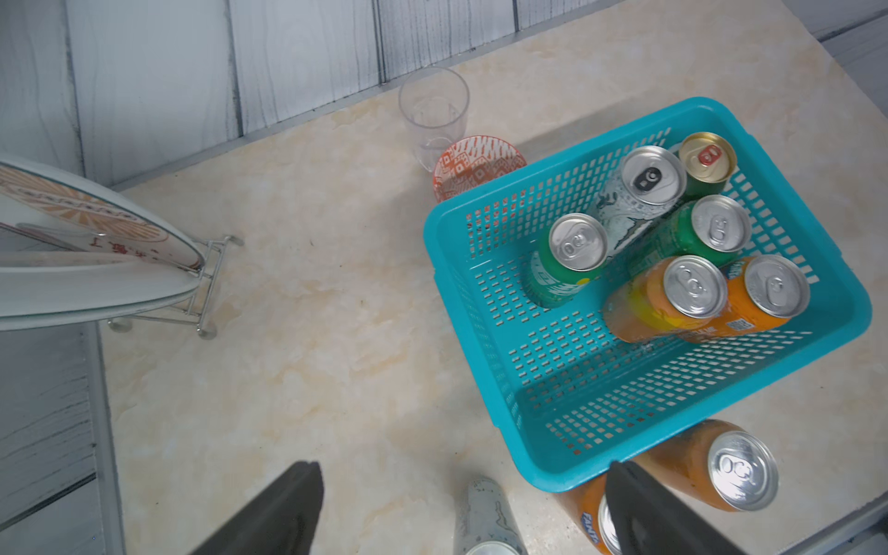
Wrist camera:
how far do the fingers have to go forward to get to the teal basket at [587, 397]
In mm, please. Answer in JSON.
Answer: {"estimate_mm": 199}
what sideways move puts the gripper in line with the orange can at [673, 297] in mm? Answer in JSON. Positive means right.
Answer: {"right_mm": 187}
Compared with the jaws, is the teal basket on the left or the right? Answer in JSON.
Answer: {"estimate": "right"}
